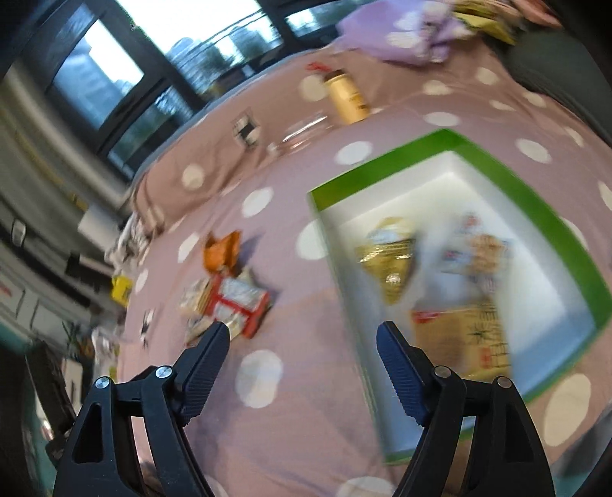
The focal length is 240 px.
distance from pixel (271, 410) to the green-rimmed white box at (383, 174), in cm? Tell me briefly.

The distance is about 29.2 cm.

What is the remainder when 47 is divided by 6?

The remainder when 47 is divided by 6 is 5.

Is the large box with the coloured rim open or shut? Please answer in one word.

Open

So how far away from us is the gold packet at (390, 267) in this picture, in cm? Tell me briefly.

Close to 20.1 cm.

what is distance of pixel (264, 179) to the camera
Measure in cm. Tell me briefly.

About 47.6 cm from the camera.

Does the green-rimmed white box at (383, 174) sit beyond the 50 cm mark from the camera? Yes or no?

No

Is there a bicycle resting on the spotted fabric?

No, there is no bicycle on the spotted fabric.

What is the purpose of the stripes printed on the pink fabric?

The fabric has white spots, not stripes.

